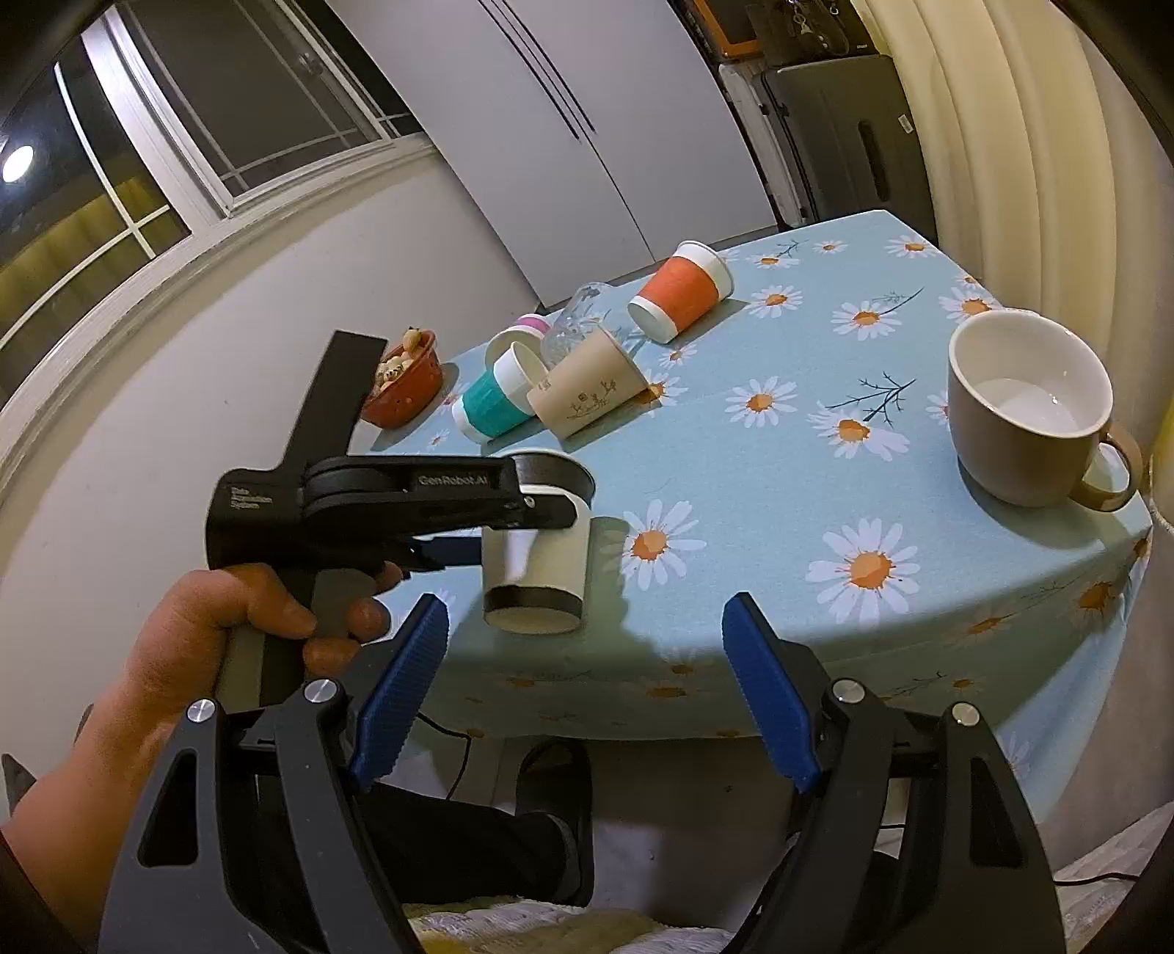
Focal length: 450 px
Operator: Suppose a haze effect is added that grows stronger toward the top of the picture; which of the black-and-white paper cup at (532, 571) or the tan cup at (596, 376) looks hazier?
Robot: the tan cup
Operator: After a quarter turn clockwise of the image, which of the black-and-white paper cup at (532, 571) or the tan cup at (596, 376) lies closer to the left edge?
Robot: the black-and-white paper cup
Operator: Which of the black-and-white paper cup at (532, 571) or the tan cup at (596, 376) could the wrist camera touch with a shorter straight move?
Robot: the black-and-white paper cup
